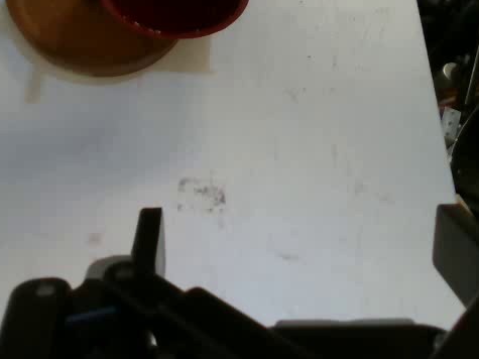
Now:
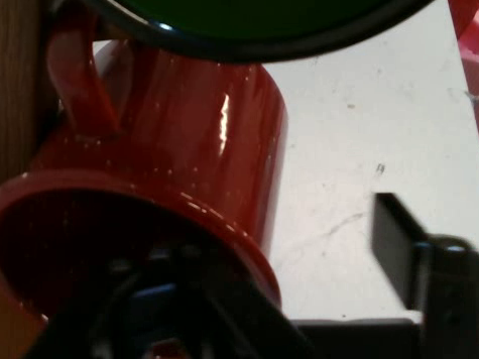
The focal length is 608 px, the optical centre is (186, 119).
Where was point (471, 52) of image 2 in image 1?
out of view
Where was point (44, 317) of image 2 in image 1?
[136, 23]
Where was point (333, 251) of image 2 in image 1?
out of view
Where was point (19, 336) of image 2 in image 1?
[123, 43]
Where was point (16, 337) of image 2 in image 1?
[121, 44]
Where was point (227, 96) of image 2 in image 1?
out of view
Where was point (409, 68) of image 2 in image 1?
out of view
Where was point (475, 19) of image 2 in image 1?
out of view
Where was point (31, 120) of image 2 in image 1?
out of view
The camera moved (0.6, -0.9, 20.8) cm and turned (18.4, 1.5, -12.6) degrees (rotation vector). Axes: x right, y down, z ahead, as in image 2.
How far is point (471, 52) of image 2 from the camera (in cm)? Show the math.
Same point in image 1: out of view, so can't triangulate
Estimated depth ~ 89.3 cm
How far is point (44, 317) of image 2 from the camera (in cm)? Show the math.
Same point in image 1: (136, 23)
Lens distortion: small
With the camera's turn undone = (136, 23) rotated by (-18.4, -1.5, 12.6) degrees = (121, 208)
Disparity in y = 208 - 317 = -109 px
Pixels from centre = 208 - 119 = 89 px
Depth = (focal length * move down - pixels from centre * move ahead) / disparity = (608 * (-0.9) - 89 * 20.8) / (-109) = (-547.2 - 1851.2) / (-109) = -2398.4 / (-109) = 22.0 cm
